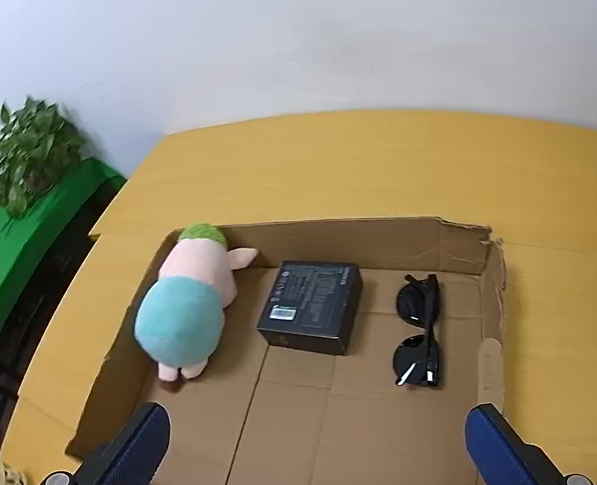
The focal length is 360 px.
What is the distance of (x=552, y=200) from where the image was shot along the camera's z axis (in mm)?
473

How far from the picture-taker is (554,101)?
0.591 m

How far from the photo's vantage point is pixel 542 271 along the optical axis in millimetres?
397

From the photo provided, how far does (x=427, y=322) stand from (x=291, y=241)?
0.201m

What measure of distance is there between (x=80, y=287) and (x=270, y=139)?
50.1 cm

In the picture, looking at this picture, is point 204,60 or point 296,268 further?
point 204,60

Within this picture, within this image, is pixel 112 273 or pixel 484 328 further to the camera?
pixel 112 273

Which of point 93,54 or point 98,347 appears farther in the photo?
point 93,54

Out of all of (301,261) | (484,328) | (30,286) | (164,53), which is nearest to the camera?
(484,328)

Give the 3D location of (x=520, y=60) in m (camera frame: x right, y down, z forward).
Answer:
(0.431, -0.389, 0.561)

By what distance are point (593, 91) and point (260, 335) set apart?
812 mm

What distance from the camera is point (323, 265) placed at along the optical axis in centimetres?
42.7

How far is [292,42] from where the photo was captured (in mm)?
696

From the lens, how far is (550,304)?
0.364m

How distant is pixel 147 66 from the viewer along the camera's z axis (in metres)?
0.806

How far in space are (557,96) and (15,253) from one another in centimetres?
145.3

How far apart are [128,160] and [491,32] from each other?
1082mm

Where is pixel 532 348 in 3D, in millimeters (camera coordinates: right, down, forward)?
(267, 112, 335)

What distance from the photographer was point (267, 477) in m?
0.313

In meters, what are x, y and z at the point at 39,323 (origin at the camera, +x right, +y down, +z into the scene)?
(-0.927, 0.244, 1.023)

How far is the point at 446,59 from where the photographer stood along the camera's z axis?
24.65 inches

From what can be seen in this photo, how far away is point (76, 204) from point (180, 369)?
90.9 centimetres

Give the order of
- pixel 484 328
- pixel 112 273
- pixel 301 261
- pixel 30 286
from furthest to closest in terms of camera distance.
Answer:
pixel 30 286 → pixel 112 273 → pixel 301 261 → pixel 484 328
